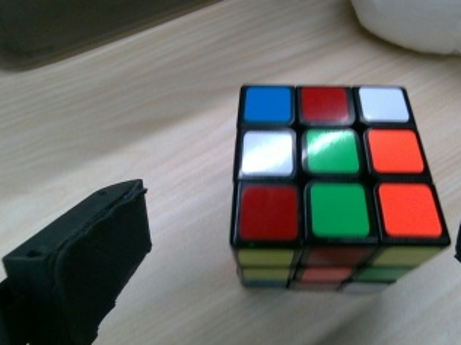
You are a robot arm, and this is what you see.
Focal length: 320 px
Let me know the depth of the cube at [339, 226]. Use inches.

Around 3.1 inches.

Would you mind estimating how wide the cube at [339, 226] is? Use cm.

Approximately 5.5 centimeters.

